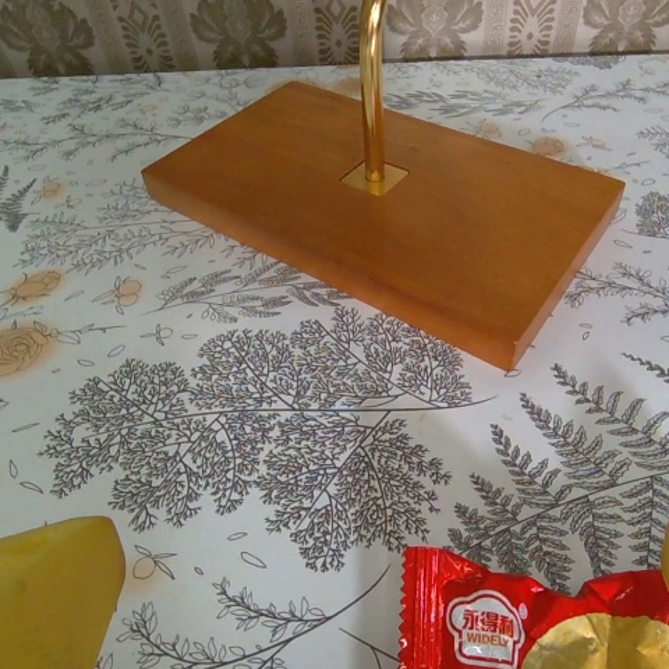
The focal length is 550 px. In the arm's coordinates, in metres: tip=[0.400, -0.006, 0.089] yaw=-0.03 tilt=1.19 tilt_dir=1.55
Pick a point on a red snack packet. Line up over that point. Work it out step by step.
Red snack packet: pixel (521, 620)
Spot straight below the gripper: (399, 633)
Offset right in the picture ≈ 0.030 m
Offset up in the picture ≈ 0.002 m
Picture right, in the arm's axes = (cos(yaw), sin(yaw)) = (cos(-0.03), sin(-0.03)) = (1.000, -0.030)
Picture up, in the arm's axes = (-sin(yaw), cos(yaw)) = (0.030, 1.000)
Move = offset right × picture right + offset up × picture up = 0.030 × (1.000, -0.030) + 0.002 × (0.030, 1.000) = (0.030, 0.001) m
New position = tip + move = (0.400, -0.006) + (0.030, 0.001) = (0.430, -0.005) m
Distance to move = √(0.030² + 0.001²) = 0.030 m
Lined up before the move (within 0.02 m)? 0.030 ≥ 0.02, so no
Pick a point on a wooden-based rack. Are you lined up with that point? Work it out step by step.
Wooden-based rack: pixel (396, 209)
Spot straight below the gripper: (399, 633)
Offset right in the picture ≈ 0.004 m
Offset up in the picture ≈ 0.175 m
Picture right, in the arm's axes = (cos(yaw), sin(yaw)) = (cos(-0.03), sin(-0.03)) = (1.000, -0.030)
Picture up, in the arm's axes = (-sin(yaw), cos(yaw)) = (0.030, 1.000)
Move = offset right × picture right + offset up × picture up = 0.004 × (1.000, -0.030) + 0.175 × (0.030, 1.000) = (0.009, 0.175) m
New position = tip + move = (0.400, -0.006) + (0.009, 0.175) = (0.409, 0.169) m
Distance to move = √(0.009² + 0.175²) = 0.175 m
Lined up (within 0.02 m)? 0.175 ≥ 0.02, so no
